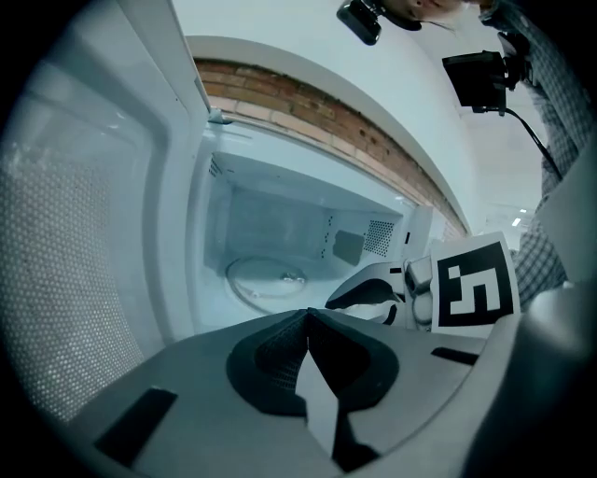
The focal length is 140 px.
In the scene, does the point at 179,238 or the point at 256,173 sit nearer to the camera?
the point at 179,238

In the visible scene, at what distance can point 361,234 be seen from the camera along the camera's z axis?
302mm

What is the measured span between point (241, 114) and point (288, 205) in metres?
0.352

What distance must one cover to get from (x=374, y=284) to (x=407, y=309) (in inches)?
2.19

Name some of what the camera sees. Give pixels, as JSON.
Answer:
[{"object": "glass turntable plate", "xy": [266, 278]}]

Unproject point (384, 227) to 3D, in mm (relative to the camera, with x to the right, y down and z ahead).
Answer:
(156, -19, 248)

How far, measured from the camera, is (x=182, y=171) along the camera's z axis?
7.2 centimetres

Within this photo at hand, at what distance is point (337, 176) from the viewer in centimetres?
14.7

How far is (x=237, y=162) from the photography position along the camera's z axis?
124 mm

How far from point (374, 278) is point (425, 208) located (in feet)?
0.588

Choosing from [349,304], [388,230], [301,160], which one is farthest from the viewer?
[388,230]

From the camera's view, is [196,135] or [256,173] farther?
[256,173]

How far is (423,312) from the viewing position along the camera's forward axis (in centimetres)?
9.0

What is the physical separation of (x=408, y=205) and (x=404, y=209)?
1.3 cm

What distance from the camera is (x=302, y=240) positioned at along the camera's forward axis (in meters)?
0.426

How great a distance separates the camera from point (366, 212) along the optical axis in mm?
294

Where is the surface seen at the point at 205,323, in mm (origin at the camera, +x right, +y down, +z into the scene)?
(-116, 103, 131)

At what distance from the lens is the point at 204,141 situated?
91 mm
